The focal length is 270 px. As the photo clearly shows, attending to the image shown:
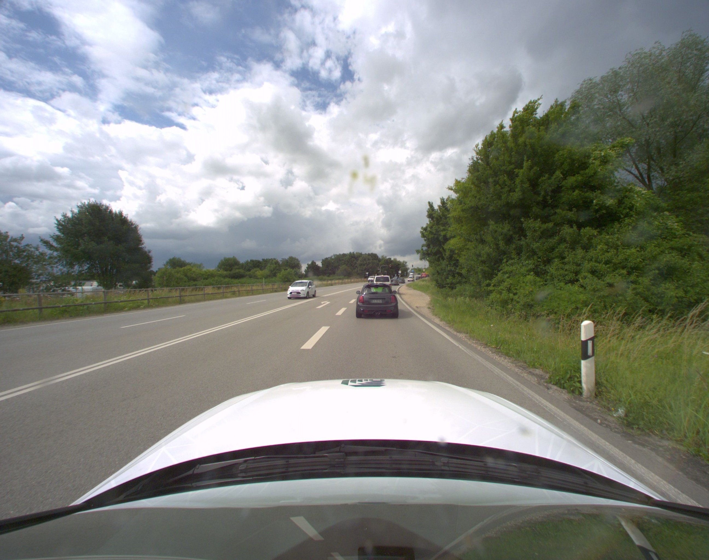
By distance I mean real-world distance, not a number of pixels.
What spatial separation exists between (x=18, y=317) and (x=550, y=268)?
20.7m

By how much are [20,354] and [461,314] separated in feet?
43.3

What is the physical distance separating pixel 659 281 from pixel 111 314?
862 inches

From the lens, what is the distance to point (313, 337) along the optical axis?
7157mm

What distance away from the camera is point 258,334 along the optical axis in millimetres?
7607

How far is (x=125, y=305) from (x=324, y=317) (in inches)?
504

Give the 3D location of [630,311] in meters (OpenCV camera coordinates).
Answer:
(7.16, 0.86, 6.99)

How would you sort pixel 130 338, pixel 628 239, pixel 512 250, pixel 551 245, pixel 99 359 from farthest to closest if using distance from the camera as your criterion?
pixel 512 250 > pixel 551 245 > pixel 628 239 > pixel 130 338 > pixel 99 359

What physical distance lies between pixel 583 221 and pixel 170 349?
14750mm

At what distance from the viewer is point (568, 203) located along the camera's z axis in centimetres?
1023

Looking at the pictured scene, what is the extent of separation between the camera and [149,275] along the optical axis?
134ft

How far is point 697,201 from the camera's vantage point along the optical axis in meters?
11.6

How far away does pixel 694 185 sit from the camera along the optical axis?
12304 millimetres

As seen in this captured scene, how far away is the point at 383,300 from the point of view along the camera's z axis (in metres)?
10.3

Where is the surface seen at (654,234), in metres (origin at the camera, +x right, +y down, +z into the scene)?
(9.64, -1.43, 8.68)

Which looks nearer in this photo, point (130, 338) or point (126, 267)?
point (130, 338)

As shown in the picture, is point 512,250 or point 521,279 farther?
point 512,250

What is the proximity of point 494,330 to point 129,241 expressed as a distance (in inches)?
1866

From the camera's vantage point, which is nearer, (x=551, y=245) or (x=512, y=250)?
(x=551, y=245)

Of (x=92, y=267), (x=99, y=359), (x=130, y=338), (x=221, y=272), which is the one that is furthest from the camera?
(x=221, y=272)

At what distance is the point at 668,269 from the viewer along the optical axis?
828 centimetres

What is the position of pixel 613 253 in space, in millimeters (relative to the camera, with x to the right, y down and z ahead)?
(8130, -778, 8478)

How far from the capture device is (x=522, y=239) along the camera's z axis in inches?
489
